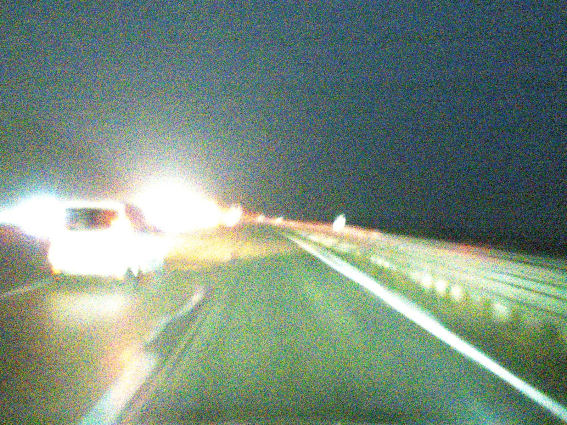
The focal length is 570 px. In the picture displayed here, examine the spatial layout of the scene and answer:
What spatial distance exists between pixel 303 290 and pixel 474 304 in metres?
3.64

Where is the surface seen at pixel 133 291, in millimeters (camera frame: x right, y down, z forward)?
(-2978, 1501, 11357)

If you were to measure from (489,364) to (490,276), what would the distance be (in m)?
2.66

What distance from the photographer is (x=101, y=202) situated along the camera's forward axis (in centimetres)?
1083

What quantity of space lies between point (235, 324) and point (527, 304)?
155 inches

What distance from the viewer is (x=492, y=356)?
6445 millimetres

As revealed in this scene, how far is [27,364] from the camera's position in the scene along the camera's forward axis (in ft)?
19.6

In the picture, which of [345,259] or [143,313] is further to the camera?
[345,259]

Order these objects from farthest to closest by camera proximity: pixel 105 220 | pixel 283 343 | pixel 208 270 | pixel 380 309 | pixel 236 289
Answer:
1. pixel 208 270
2. pixel 236 289
3. pixel 105 220
4. pixel 380 309
5. pixel 283 343

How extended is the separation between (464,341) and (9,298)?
803 cm

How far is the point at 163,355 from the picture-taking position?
251 inches

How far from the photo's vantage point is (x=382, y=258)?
17.5 metres

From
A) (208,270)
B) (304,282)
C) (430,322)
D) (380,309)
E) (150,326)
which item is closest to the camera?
(150,326)

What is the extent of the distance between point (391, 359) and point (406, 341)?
0.80 metres

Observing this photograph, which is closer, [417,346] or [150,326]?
[417,346]

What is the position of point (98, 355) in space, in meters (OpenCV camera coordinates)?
(-2.03, 1.49, 6.28)

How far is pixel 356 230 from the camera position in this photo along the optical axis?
83.9ft

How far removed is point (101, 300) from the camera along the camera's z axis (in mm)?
10491

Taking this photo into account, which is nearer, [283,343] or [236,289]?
[283,343]

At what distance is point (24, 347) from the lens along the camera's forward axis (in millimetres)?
6687

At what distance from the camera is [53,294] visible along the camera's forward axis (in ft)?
35.5

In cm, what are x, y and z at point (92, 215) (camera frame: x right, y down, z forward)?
(-360, 5, 1074)

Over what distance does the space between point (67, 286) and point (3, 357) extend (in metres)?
4.60
